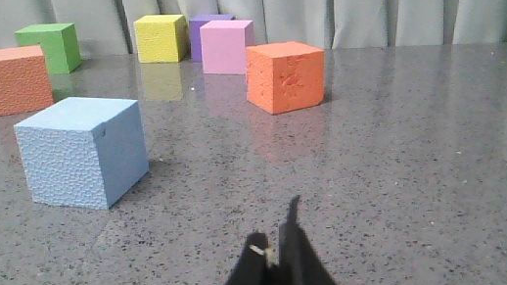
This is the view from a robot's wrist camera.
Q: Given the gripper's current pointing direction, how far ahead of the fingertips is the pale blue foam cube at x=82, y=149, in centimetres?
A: 19.6 centimetres in the pointing direction.
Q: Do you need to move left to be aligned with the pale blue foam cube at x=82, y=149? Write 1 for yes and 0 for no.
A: 1
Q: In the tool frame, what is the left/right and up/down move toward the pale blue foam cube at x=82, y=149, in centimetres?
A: It's 12.6 centimetres left and 4.9 centimetres down in the gripper's frame.
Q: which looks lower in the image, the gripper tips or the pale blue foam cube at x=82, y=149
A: The gripper tips are lower in the image.
